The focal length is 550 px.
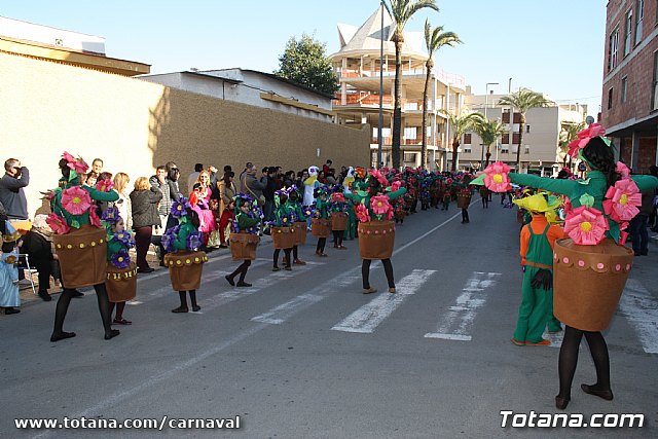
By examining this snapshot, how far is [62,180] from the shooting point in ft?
21.0

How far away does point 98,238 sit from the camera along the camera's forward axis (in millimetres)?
6215

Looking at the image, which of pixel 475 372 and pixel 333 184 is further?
pixel 333 184

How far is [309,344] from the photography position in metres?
6.17

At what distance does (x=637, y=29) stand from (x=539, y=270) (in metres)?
21.5

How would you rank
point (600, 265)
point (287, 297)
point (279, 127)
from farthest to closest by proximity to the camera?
point (279, 127)
point (287, 297)
point (600, 265)

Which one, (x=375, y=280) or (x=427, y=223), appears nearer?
(x=375, y=280)

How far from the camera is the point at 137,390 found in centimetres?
490

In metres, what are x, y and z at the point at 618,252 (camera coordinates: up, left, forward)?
(-0.26, -2.33, 4.43)

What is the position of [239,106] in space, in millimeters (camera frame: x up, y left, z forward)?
(4449, 3539, 21641)

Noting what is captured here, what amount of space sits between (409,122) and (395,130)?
27.1 metres

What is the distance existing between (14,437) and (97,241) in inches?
99.7

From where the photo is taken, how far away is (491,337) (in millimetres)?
6535

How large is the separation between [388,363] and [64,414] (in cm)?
297

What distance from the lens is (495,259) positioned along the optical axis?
41.5 ft

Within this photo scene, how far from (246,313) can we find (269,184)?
9075 mm

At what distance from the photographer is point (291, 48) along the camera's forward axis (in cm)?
4566

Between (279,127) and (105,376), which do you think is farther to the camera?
(279,127)

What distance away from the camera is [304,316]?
7.43 meters

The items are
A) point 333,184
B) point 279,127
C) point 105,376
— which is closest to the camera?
point 105,376

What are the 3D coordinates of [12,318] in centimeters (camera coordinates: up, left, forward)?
(-132, 421, 733)

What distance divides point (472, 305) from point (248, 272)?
4440 millimetres

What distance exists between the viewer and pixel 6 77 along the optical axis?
454 inches
